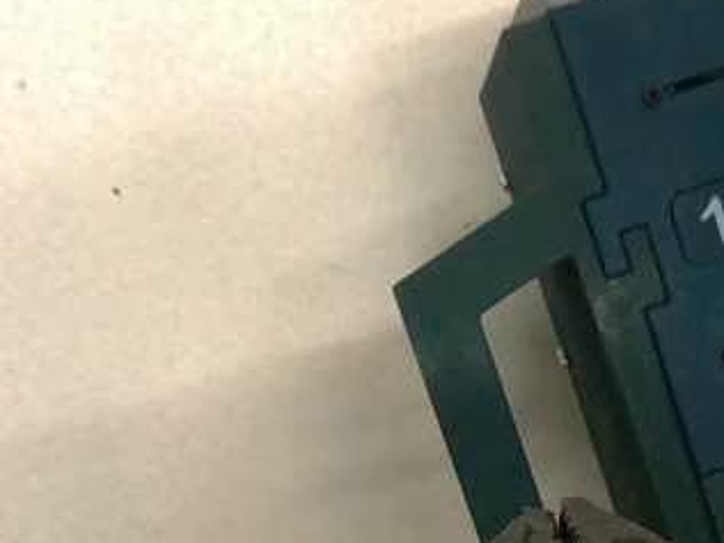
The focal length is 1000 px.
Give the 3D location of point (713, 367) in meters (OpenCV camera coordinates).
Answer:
(0.073, 0.020, 0.198)

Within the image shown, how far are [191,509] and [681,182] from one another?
0.566 feet

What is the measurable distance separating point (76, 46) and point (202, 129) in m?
0.041

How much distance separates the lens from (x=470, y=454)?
0.201m

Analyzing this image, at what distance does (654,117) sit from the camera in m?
0.198

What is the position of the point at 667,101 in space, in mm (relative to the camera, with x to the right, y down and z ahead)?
(62, -34, 198)

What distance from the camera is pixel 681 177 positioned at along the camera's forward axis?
0.649 ft

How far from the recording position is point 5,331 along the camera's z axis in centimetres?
29.5

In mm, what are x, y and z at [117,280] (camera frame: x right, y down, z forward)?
(-68, 3, 294)

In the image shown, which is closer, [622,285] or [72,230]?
[622,285]

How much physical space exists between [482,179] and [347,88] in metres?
0.046

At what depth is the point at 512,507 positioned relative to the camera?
0.658 feet

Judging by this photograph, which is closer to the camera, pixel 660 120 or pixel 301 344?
pixel 660 120

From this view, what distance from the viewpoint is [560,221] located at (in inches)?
7.86

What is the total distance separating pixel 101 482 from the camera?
0.294m

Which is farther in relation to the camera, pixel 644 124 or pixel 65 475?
pixel 65 475

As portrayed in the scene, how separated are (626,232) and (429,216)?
0.318 ft

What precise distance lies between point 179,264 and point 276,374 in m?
0.041

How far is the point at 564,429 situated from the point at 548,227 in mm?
103

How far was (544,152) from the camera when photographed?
0.659ft

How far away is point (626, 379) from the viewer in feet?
0.652
